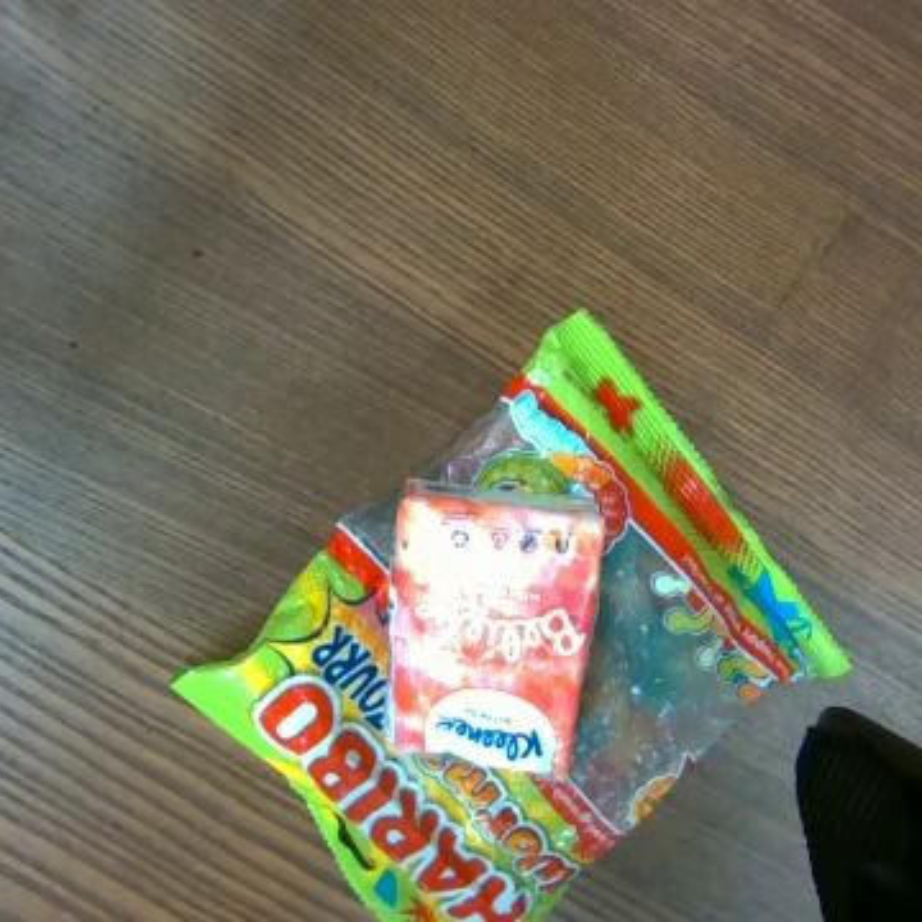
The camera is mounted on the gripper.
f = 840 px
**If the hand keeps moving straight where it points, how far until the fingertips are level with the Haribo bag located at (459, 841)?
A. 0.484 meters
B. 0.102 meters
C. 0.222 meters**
B

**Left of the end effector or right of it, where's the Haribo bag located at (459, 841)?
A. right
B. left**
A

